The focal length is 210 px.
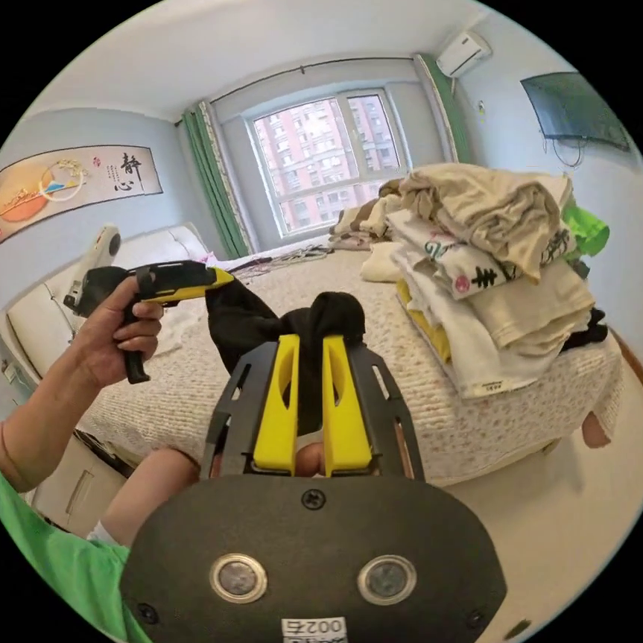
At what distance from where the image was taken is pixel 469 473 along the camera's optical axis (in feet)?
1.086

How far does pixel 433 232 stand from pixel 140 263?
2338 millimetres

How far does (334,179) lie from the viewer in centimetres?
301.5

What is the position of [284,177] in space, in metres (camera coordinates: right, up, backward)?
(-0.592, 2.390, -3.008)

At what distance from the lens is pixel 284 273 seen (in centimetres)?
128.7

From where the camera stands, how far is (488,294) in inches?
10.83

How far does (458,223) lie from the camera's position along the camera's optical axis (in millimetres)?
289

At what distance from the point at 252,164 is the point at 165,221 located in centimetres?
163.9

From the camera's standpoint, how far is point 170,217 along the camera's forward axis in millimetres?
2210

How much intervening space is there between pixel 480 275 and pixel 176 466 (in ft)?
2.549

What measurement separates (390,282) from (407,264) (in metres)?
0.316

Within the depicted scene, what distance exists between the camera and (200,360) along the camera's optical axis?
0.596 meters

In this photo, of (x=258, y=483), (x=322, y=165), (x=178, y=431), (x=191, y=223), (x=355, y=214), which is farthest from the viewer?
(x=322, y=165)

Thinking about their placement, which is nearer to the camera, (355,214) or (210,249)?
(355,214)

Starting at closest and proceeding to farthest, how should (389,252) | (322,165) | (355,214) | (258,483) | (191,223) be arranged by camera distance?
(258,483) → (389,252) → (355,214) → (191,223) → (322,165)

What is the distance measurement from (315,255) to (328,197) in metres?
2.354

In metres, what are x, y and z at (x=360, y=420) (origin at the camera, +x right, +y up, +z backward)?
(0.015, -0.036, -0.071)

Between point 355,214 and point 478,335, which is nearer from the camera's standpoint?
point 478,335

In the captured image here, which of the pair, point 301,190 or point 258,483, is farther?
point 301,190

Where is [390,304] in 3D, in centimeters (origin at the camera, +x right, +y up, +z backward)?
(19.9, 5.2, -59.2)

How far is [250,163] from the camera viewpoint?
2724 mm

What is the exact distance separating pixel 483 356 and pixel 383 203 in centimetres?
98.3

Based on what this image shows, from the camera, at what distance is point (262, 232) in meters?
3.266
